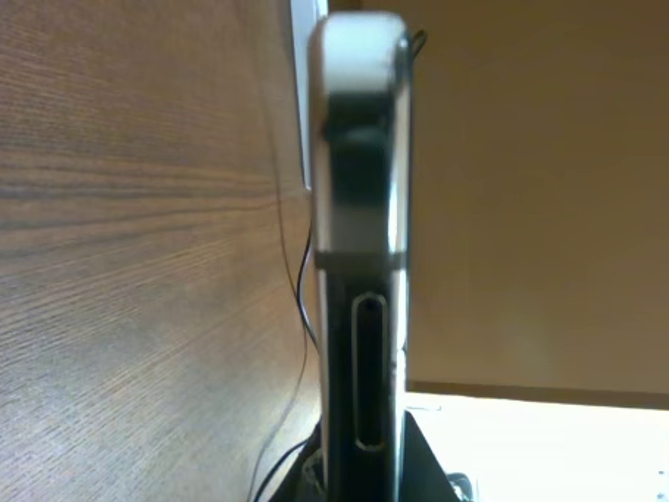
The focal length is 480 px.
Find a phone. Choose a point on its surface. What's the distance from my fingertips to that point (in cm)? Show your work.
Where the fingertips would meet: at (373, 435), depth ~ 9.5 cm
Phone: at (358, 50), depth ~ 5.4 cm
Forward = object depth - fingertip depth = 5.4 - 9.5 = -4.1 cm
Right of the fingertips ~ -0.1 cm
Down from the fingertips ~ -5.8 cm
Total distance = sqrt(forward**2 + right**2 + down**2) = sqrt((-4.1)**2 + (-0.1)**2 + (-5.8)**2) = 7.1 cm
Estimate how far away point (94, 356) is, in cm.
21.0
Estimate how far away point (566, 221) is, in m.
0.82
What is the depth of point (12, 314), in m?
0.17
